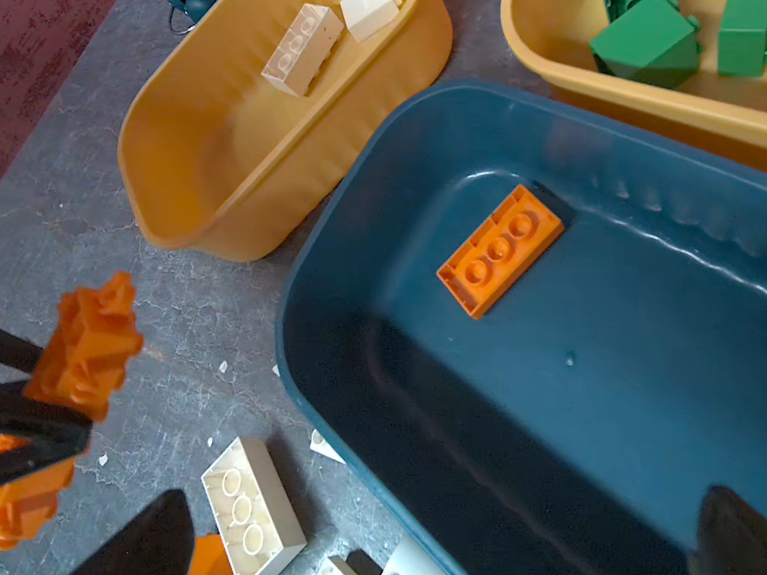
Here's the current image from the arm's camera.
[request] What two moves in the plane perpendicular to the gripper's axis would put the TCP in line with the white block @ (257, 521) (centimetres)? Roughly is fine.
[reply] 9cm to the left, then 16cm down
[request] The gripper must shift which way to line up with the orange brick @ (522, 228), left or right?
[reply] right
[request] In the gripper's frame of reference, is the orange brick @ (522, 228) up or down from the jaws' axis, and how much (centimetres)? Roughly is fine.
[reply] 3cm down
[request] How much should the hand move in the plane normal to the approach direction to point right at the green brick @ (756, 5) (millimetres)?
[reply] 142mm to the right, then 71mm up
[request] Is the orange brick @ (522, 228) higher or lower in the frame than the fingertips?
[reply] higher
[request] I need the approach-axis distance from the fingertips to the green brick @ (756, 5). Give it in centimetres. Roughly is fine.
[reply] 18cm
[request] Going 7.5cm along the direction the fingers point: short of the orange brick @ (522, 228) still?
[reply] yes
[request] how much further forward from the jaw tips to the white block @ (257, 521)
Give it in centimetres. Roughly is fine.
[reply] 11cm
